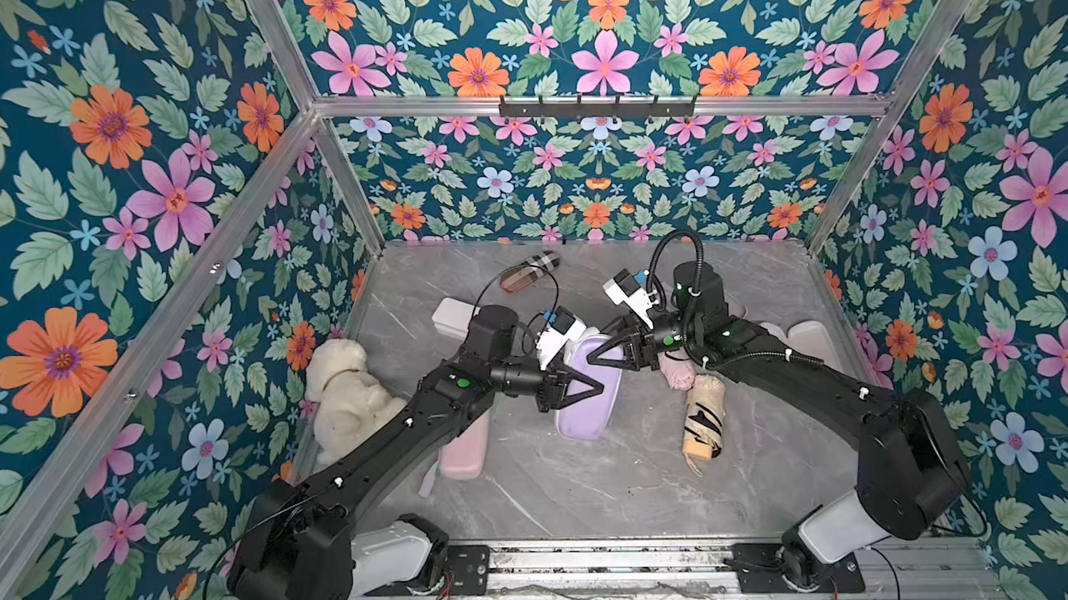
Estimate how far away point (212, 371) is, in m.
0.73
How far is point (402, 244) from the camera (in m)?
1.25
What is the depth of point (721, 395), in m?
0.92
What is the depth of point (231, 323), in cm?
76.7
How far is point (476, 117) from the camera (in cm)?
99.4
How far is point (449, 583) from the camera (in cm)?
73.8
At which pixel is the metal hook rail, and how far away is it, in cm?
(539, 110), 93.6 cm
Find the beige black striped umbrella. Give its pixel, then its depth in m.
(707, 394), 0.912 m
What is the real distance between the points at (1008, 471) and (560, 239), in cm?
98.8
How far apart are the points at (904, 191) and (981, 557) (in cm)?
67.2
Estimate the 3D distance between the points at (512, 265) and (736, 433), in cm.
64.5
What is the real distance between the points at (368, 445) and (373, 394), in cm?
33.8
